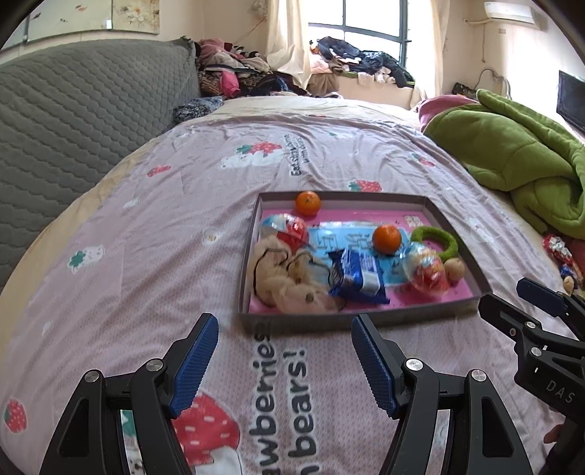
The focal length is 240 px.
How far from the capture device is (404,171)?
508mm

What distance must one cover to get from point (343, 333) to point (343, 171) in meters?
0.370

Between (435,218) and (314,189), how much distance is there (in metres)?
0.227

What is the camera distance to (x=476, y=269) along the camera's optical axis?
245 mm

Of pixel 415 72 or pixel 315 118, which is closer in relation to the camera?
pixel 315 118

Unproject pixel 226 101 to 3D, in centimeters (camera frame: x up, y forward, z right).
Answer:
(94.2, 139.0, -44.4)

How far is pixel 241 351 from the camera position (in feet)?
0.667

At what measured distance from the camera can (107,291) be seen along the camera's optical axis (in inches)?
9.32

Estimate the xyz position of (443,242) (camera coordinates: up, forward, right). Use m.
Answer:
(-0.004, 0.305, 0.227)

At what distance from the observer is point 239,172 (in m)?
0.479

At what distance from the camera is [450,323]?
0.708ft

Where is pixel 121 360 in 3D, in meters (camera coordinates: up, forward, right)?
(-0.124, 0.174, -0.179)

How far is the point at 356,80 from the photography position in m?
2.237

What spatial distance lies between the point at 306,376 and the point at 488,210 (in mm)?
530

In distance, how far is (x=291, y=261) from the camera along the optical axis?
0.752 ft

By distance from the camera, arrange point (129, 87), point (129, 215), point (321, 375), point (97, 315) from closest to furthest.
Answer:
1. point (321, 375)
2. point (97, 315)
3. point (129, 215)
4. point (129, 87)

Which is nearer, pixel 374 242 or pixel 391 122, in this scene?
pixel 374 242

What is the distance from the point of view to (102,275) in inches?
10.08

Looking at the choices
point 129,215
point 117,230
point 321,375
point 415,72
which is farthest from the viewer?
point 415,72

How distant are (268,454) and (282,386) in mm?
65

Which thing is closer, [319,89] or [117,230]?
[117,230]

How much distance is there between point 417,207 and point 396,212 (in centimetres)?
4.5

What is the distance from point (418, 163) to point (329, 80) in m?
2.295
